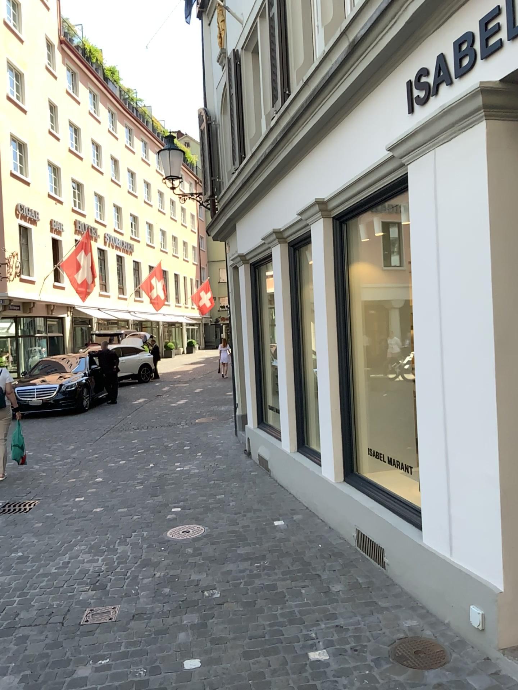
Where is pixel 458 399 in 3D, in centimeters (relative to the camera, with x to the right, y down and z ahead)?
(102, 29, 297)

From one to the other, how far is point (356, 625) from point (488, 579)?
2.66 ft

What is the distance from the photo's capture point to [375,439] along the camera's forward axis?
4.87 metres

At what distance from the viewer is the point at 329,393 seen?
4.84 m

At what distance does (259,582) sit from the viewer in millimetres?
3775

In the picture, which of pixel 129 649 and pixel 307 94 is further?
pixel 307 94

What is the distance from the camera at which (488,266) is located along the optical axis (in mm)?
2656

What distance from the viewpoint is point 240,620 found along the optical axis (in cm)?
330

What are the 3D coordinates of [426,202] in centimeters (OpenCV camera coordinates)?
(89, -75, 308)

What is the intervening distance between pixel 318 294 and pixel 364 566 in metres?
2.16

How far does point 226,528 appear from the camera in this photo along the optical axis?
489 cm

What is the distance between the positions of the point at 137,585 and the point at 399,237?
3.29m

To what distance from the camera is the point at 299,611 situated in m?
3.34

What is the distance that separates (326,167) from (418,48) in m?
1.43

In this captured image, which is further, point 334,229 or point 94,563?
point 334,229

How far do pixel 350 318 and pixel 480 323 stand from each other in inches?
82.0

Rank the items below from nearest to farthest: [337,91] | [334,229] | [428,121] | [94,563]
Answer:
1. [428,121]
2. [337,91]
3. [94,563]
4. [334,229]

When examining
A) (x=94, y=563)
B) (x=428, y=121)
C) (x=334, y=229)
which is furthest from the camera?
(x=334, y=229)

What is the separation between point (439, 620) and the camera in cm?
314

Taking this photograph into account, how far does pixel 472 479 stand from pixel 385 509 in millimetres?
1117

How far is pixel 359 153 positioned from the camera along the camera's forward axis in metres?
3.93

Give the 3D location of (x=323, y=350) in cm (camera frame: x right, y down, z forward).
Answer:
(54, 6, 488)

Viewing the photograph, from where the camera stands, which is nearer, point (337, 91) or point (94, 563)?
point (337, 91)
